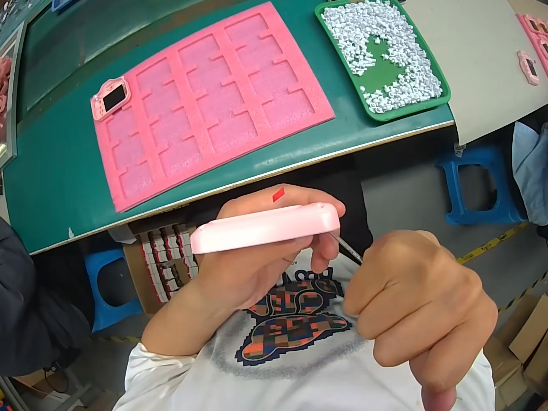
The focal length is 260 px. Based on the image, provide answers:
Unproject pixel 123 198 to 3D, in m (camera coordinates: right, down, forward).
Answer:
(-0.243, -0.010, 0.368)

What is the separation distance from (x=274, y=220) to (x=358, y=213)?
48.8 cm

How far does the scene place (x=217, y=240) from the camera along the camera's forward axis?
132 millimetres

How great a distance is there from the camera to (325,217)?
0.133m

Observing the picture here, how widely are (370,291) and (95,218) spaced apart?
1.555ft

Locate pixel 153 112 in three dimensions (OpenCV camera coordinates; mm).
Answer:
(-189, -149, 360)

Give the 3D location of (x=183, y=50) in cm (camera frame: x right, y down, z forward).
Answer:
(-14.2, -25.5, 35.1)

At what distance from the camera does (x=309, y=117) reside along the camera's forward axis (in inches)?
13.59

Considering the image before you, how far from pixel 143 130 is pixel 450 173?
1149 millimetres

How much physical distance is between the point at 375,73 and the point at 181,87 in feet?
0.989

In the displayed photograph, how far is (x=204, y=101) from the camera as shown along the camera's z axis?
35.4 cm

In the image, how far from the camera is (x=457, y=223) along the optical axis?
3.326 feet

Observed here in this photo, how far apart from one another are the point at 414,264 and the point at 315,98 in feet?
0.960

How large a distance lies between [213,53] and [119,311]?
1.030 m

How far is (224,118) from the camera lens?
354 millimetres

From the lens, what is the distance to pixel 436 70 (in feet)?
1.030

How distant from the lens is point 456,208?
0.958 meters

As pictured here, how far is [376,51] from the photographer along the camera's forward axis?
335mm
